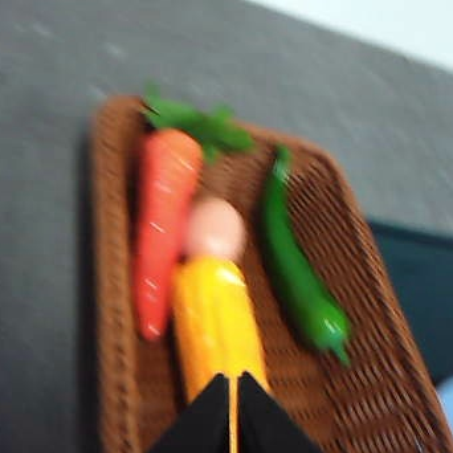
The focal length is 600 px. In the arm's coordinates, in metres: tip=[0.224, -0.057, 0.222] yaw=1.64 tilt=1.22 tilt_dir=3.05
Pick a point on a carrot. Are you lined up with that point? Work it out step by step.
Carrot: at (162, 228)
Where the gripper would land if lowered vertically: below the picture
Error right in the picture ≈ 0.013 m
Error up in the picture ≈ 0.210 m
Picture right, in the arm's axes = (cos(yaw), sin(yaw)) = (cos(1.64), sin(1.64)) = (-0.069, 0.998)
Picture up, in the arm's axes = (-sin(yaw), cos(yaw)) = (-0.998, -0.069)
Move = error right · picture right + error up · picture up = 0.013 · (-0.069, 0.998) + 0.210 · (-0.998, -0.069) = (-0.210, -0.002) m
Target = tip + move = (0.224, -0.057) + (-0.210, -0.002) = (0.014, -0.059) m
Distance to move = √((-0.210)² + (-0.002)²) = 0.210 m
Lined up (within 0.02 m)? 0.210 ≥ 0.02, so no
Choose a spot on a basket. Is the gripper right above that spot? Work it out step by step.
Basket: at (384, 419)
Where the gripper would land if lowered vertically: below the picture
Error right in the picture ≈ 0.167 m
Error up in the picture ≈ 0.125 m
Picture right, in the arm's axes = (cos(yaw), sin(yaw)) = (cos(1.64), sin(1.64)) = (-0.069, 0.998)
Picture up, in the arm's axes = (-sin(yaw), cos(yaw)) = (-0.998, -0.069)
Move = error right · picture right + error up · picture up = 0.167 · (-0.069, 0.998) + 0.125 · (-0.998, -0.069) = (-0.136, 0.158) m
Target = tip + move = (0.224, -0.057) + (-0.136, 0.158) = (0.088, 0.101) m
Distance to move = √((-0.136)² + 0.158²) = 0.208 m
Lined up (within 0.02 m)? 0.208 ≥ 0.02, so no
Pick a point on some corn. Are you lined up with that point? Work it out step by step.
Corn: at (215, 326)
Where the gripper would land if lowered vertically: below the picture
Error right in the picture ≈ 0.048 m
Error up in the picture ≈ 0.140 m
Picture right, in the arm's axes = (cos(yaw), sin(yaw)) = (cos(1.64), sin(1.64)) = (-0.069, 0.998)
Picture up, in the arm's axes = (-sin(yaw), cos(yaw)) = (-0.998, -0.069)
Move = error right · picture right + error up · picture up = 0.048 · (-0.069, 0.998) + 0.140 · (-0.998, -0.069) = (-0.143, 0.038) m
Target = tip + move = (0.224, -0.057) + (-0.143, 0.038) = (0.081, -0.019) m
Distance to move = √((-0.143)² + 0.038²) = 0.148 m
Lined up (within 0.02 m)? 0.148 ≥ 0.02, so no
